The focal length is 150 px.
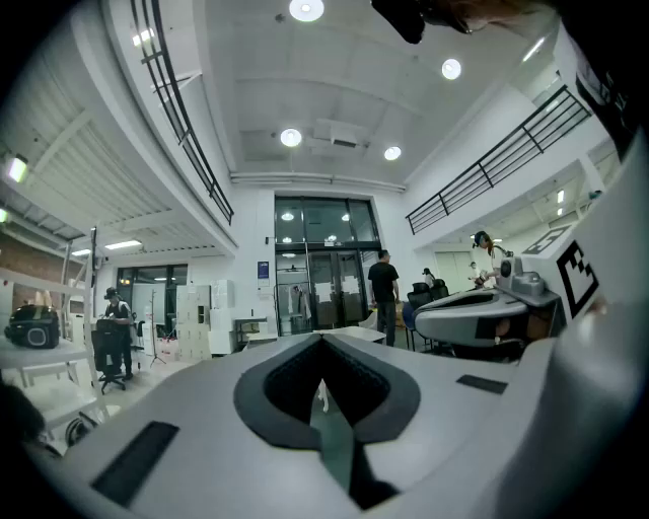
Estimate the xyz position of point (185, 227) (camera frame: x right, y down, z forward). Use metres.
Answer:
(-2.576, -0.617, 2.331)

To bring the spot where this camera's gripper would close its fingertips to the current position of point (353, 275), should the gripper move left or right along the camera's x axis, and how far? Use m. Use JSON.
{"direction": "right", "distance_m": 0.986}

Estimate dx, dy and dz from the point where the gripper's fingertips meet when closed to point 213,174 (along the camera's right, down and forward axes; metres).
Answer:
(-2.149, -1.770, 2.367)

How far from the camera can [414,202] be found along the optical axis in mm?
4682

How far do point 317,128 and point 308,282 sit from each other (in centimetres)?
411.2

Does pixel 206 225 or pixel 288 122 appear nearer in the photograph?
pixel 206 225

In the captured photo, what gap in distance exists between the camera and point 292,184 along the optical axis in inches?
177.14

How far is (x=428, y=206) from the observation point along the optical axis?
162.16 inches

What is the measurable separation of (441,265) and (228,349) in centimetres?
719.1

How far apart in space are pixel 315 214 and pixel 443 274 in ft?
17.216

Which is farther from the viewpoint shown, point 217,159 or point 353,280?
point 353,280

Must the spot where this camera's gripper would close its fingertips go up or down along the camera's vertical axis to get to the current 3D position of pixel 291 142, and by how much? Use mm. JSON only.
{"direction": "up", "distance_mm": 2958}

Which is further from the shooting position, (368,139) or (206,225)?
(368,139)

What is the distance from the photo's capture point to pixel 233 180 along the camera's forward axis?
3871 mm

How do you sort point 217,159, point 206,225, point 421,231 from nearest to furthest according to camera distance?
point 206,225
point 217,159
point 421,231

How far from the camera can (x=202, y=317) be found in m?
2.726

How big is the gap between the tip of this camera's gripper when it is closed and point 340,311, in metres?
4.223

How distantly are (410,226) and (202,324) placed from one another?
6.773m

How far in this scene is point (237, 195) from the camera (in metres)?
4.074

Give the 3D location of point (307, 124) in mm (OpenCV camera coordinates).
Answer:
(-319, -3639, 3284)

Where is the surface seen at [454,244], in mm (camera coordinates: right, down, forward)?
(5980, -662, 5450)

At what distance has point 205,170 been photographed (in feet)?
7.529

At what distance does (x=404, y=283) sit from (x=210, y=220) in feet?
16.943

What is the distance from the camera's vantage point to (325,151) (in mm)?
3816

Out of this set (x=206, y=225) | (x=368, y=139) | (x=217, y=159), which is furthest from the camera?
(x=368, y=139)

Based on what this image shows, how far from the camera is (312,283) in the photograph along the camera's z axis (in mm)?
4112

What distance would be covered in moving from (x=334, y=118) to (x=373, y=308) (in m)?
5.428
